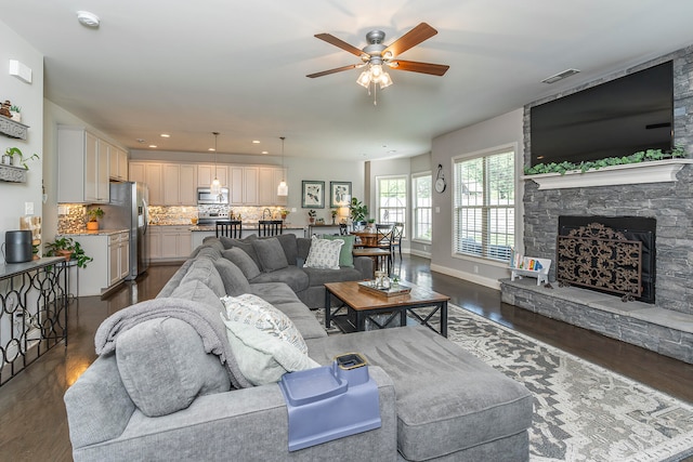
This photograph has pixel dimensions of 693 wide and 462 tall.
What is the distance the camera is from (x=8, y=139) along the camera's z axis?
3.01 meters

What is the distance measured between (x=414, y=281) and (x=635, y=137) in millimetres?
3671

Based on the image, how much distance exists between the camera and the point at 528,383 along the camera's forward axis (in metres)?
2.55

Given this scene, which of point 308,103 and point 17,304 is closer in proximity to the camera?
point 17,304

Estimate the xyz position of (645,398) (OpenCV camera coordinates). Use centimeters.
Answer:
(202, 113, 236)

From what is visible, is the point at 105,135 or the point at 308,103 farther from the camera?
the point at 105,135

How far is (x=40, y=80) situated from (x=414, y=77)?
12.6 feet

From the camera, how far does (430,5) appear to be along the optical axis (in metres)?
2.64

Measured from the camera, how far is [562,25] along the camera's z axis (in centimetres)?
292

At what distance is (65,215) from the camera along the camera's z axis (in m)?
5.46

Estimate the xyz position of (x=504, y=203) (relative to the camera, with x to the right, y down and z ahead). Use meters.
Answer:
(2.56, -0.44, 5.70)

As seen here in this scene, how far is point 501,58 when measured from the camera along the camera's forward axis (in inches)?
141

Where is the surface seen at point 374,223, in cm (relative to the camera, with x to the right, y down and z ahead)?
(80, -22, 1018)

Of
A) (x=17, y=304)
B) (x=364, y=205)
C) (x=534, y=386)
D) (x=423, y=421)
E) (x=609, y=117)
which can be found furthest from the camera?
(x=364, y=205)

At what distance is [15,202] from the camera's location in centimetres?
314

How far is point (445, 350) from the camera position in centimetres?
200

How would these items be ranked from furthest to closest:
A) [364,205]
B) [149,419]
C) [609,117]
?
1. [364,205]
2. [609,117]
3. [149,419]

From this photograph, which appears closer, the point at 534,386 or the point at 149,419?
the point at 149,419

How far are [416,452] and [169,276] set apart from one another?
262 inches

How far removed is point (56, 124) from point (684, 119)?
7589mm

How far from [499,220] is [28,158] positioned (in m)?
6.07

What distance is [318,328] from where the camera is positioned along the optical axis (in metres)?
2.42

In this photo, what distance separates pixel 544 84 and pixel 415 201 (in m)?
5.75
